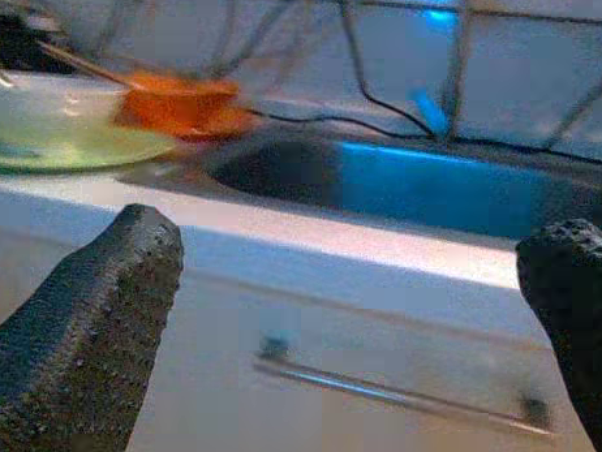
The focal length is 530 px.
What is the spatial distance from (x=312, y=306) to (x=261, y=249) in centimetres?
5.1

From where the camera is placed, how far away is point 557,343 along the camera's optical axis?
9.2 centimetres

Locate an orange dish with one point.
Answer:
[177, 104]

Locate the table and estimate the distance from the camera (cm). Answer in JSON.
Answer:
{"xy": [336, 262], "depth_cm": 33.6}

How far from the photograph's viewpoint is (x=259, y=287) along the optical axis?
36.1cm

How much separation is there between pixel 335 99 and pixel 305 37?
0.353 feet

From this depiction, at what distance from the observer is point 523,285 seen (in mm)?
101

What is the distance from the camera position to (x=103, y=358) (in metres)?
0.068

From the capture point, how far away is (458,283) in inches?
12.40

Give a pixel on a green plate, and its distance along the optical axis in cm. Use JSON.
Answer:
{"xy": [48, 151], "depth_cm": 49.2}

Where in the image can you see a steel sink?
[426, 190]

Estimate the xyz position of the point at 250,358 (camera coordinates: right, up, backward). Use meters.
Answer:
(-0.037, -0.096, -0.385)

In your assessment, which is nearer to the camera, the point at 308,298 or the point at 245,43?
the point at 308,298

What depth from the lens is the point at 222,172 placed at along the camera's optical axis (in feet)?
1.878

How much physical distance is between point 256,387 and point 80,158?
0.867ft

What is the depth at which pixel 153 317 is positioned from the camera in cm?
8.4

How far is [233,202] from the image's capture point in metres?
0.423

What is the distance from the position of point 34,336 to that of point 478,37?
776 millimetres

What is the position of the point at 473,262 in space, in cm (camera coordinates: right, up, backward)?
(11.2, -2.4, -33.8)

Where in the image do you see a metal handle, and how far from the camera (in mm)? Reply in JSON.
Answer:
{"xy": [399, 394], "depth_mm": 348}

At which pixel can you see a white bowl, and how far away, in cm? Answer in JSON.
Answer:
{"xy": [30, 102], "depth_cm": 44.4}

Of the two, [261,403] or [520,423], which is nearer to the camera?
[520,423]

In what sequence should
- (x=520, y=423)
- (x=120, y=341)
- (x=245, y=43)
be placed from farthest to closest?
1. (x=245, y=43)
2. (x=520, y=423)
3. (x=120, y=341)
